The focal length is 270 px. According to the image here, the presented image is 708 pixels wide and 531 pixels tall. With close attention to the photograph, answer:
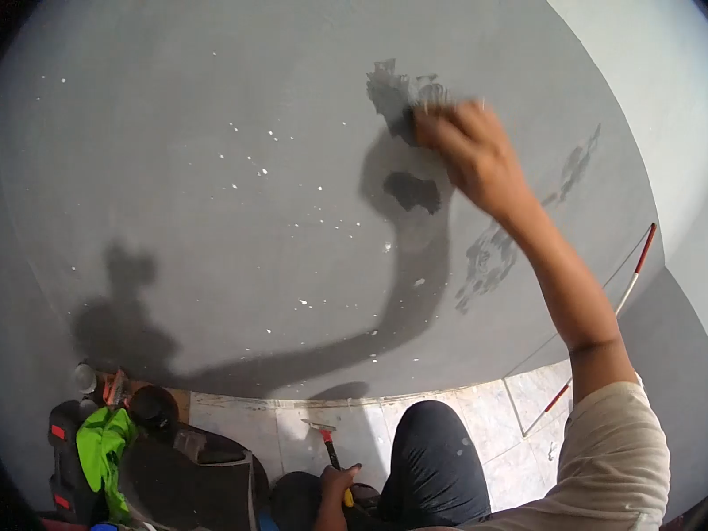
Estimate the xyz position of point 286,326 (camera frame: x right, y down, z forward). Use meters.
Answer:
(-0.134, 0.120, 0.516)

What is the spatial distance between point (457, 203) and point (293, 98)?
0.856ft

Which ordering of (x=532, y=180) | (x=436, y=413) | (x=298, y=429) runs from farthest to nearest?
(x=298, y=429) → (x=436, y=413) → (x=532, y=180)

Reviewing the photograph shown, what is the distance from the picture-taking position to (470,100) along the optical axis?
207 mm

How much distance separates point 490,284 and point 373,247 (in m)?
0.30

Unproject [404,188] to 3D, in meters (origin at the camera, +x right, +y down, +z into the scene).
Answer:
(0.064, -0.099, 0.336)

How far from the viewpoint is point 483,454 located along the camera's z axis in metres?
0.84

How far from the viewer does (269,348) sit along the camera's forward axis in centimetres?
56.1

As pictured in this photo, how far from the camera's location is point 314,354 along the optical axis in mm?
615

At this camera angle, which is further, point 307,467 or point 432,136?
point 307,467

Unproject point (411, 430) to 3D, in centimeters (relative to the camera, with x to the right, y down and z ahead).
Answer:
(12.5, 37.0, 51.7)

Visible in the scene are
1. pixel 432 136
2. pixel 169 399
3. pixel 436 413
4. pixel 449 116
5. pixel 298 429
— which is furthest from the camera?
pixel 298 429

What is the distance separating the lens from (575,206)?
1.255 feet

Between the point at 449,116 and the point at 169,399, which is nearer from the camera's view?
the point at 449,116

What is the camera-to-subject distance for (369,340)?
599 millimetres

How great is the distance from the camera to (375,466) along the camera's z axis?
750 millimetres

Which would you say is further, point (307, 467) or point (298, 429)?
point (298, 429)

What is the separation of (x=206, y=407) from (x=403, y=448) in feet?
1.97

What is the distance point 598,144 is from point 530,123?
192 millimetres

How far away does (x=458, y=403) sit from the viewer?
39.97 inches

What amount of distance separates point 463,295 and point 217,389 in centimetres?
74.5

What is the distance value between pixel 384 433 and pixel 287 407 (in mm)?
354

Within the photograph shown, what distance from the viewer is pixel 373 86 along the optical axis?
9.40 inches
